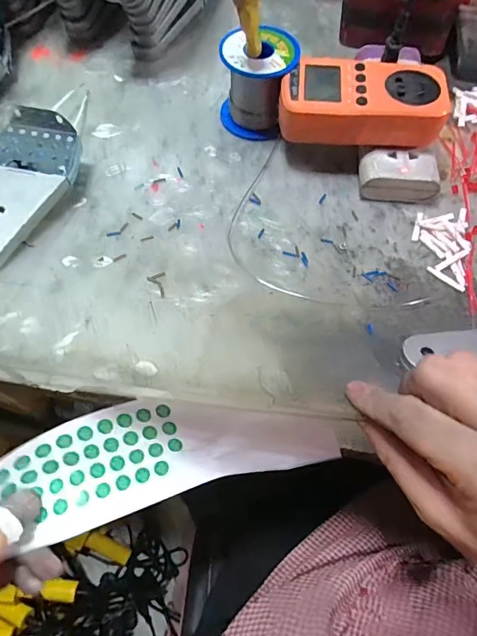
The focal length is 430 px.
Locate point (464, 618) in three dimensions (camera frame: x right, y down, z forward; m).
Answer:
(0.167, 0.221, 0.313)

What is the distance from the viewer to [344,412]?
0.727 ft

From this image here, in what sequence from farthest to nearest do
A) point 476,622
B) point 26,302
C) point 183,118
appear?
point 183,118 → point 476,622 → point 26,302

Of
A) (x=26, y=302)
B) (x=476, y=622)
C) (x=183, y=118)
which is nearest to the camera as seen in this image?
(x=26, y=302)

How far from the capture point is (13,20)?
43.6 cm

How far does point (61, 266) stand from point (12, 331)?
5.9 centimetres

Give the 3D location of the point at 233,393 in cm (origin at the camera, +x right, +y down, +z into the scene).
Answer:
(-0.3, 4.1, 23.1)

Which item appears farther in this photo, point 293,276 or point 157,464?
point 293,276

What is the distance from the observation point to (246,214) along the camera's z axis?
34.9 cm

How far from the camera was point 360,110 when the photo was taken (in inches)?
12.70

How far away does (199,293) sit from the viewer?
11.38 inches

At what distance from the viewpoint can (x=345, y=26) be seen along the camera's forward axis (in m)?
0.445

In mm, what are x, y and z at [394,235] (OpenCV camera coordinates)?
(126, -67, 346)

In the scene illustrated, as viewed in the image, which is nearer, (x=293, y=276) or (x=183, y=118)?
(x=293, y=276)

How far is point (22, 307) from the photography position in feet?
0.910

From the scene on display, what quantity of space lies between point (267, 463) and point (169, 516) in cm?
77.2

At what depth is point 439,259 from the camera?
13.14 inches

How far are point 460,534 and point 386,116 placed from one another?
11.19 inches

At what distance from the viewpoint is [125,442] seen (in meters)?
0.280

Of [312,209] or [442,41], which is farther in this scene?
[442,41]

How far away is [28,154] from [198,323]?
205 millimetres

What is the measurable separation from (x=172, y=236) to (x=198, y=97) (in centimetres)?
17.3

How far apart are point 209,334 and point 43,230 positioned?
166 millimetres
